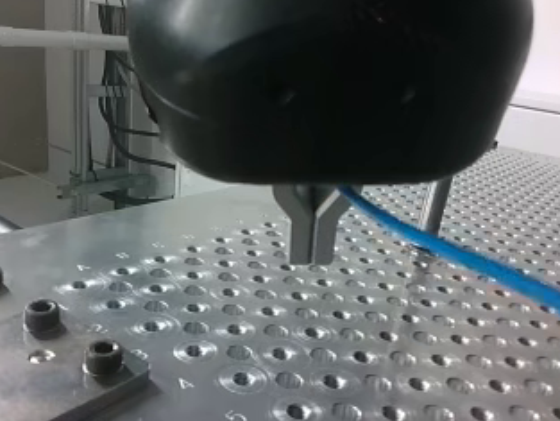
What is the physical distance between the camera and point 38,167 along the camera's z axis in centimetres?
253.6

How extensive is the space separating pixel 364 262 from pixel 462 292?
4.9 centimetres

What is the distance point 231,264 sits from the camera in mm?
244

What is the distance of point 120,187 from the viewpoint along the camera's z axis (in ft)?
6.744

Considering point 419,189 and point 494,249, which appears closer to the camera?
point 494,249

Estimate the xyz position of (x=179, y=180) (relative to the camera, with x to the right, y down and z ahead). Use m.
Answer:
(-0.321, -0.097, 1.738)

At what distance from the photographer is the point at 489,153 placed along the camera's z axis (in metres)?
0.648

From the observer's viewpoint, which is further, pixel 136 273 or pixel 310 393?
pixel 136 273

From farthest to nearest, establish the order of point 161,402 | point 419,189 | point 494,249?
point 419,189
point 494,249
point 161,402

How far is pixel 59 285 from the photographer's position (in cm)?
20.2

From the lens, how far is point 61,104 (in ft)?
7.960

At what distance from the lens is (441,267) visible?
10.79 inches

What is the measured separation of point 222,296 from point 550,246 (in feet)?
0.726

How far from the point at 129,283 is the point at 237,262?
53 millimetres

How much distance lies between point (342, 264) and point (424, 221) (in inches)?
2.48

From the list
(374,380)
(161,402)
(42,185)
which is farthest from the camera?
(42,185)

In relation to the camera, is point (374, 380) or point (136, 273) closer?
point (374, 380)

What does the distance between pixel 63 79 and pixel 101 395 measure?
2495 millimetres

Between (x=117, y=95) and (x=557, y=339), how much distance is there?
1.930 m

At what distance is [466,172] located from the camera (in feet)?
1.694

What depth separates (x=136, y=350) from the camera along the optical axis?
0.169 m

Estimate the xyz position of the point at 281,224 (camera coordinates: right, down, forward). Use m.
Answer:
(0.001, 0.008, 0.303)

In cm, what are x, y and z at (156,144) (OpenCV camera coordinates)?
(-47.0, -25.2, 207.0)
